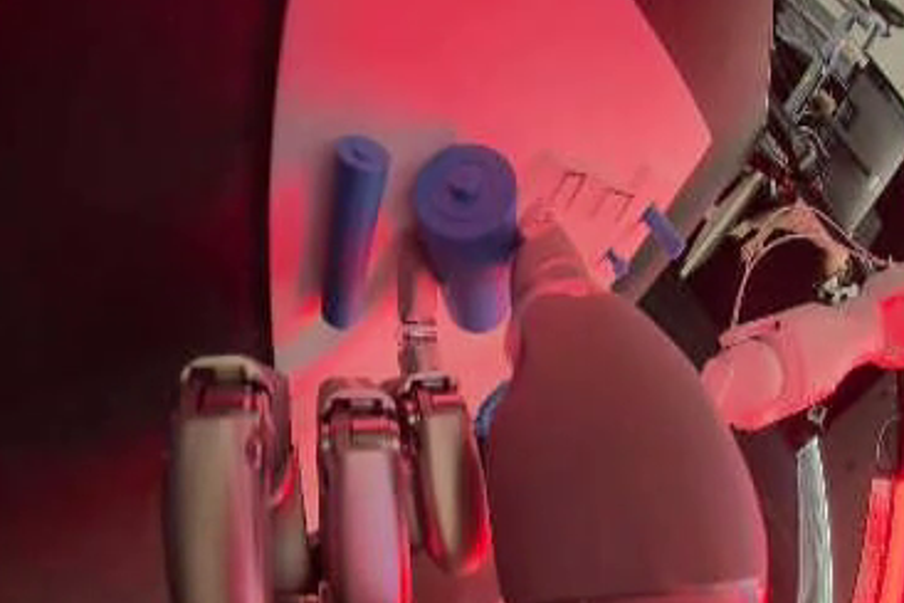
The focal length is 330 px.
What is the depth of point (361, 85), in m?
0.071
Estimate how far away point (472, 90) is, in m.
0.093
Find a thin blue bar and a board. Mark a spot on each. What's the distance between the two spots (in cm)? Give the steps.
Thin blue bar: at (356, 226), depth: about 8.0 cm
Board: at (475, 28), depth: about 7.8 cm
Offset in the image plane: about 5.6 cm
Depth offset = 8.0 - 7.8 = 0.2 cm
Distance = sqrt(offset in the image plane^2 + depth offset^2) = sqrt(5.6^2 + 0.2^2) = 5.6 cm
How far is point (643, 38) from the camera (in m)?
0.119
